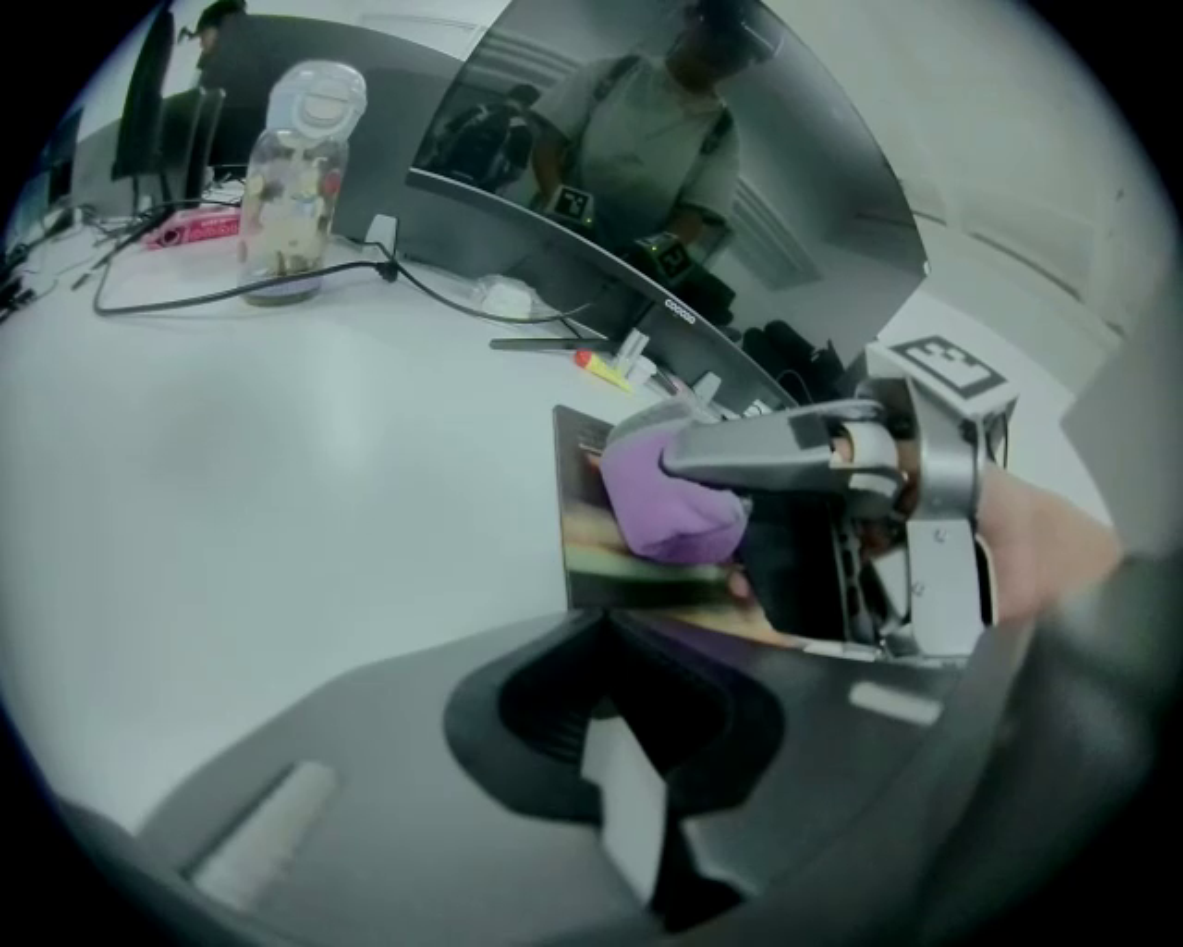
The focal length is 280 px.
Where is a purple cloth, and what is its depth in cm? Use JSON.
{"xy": [675, 520], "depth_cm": 12.9}
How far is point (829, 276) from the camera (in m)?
2.147
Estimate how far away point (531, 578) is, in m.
0.114
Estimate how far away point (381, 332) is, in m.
0.171
